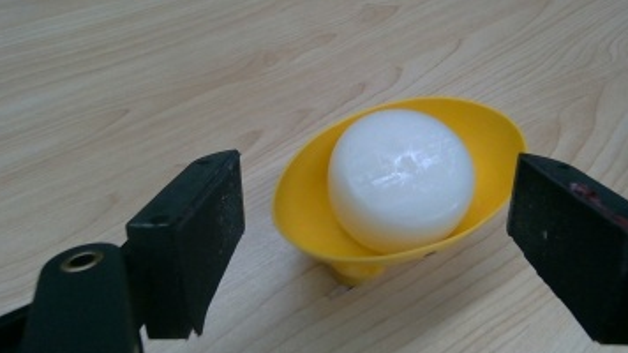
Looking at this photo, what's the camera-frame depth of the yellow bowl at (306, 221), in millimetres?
It's roughly 175 mm from the lens.
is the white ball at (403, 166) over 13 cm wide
No.
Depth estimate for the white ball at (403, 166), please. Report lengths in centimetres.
Depth: 16.4 cm.
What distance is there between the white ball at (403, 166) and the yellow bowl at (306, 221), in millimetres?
My estimate is 51 mm.
